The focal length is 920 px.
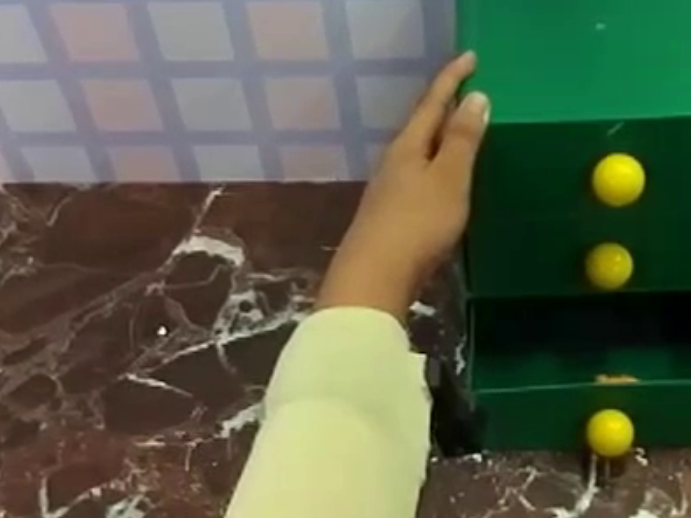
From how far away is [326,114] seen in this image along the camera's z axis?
803mm

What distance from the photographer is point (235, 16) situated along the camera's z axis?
0.750 m

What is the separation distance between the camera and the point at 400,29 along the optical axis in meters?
0.736

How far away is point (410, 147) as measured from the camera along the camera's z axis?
1.708ft

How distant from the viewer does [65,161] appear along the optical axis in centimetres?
87.8

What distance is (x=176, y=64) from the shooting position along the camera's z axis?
0.791 m

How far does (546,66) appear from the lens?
1.857 ft

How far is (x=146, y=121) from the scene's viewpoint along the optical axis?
2.723 feet

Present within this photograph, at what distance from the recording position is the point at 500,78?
565mm
